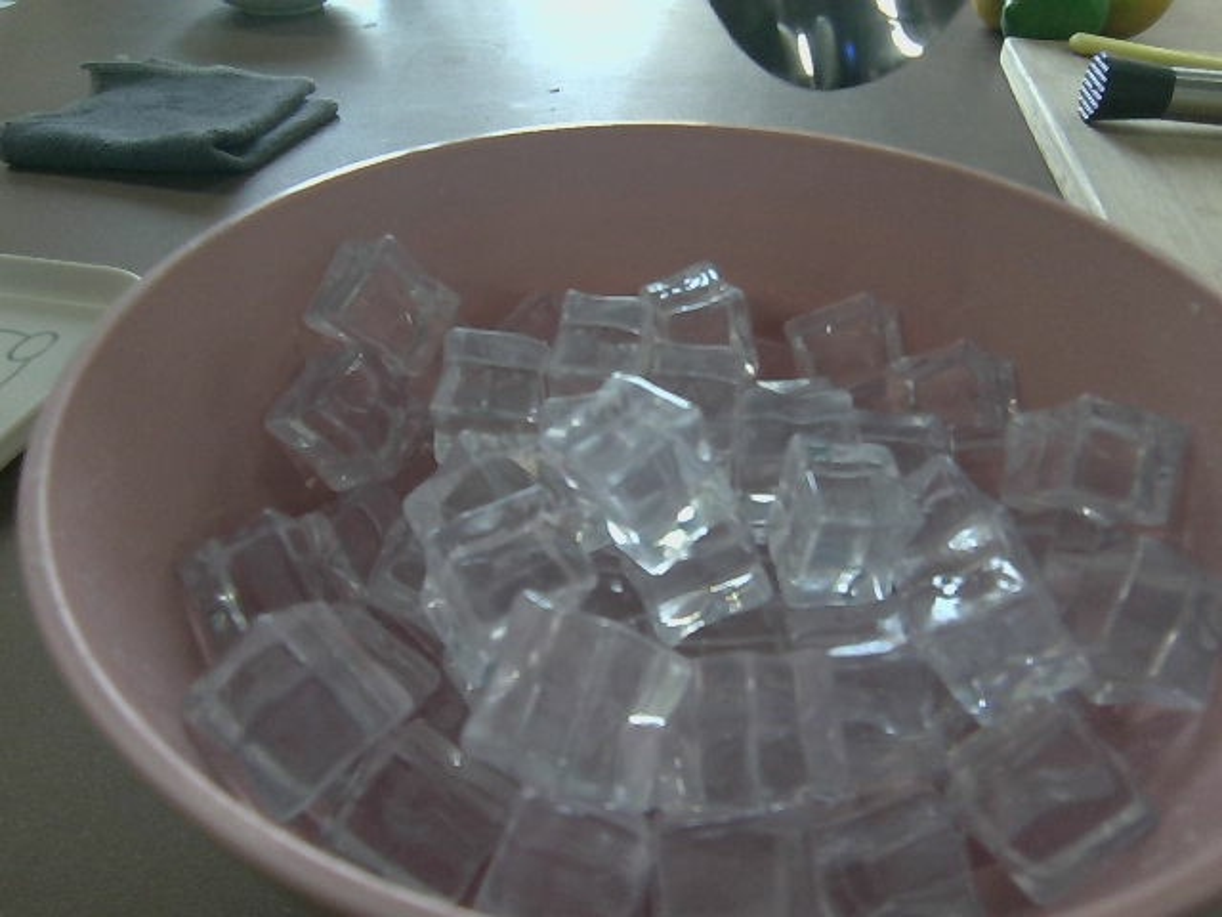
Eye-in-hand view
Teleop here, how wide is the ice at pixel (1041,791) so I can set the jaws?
22 millimeters
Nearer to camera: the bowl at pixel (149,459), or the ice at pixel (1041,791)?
the ice
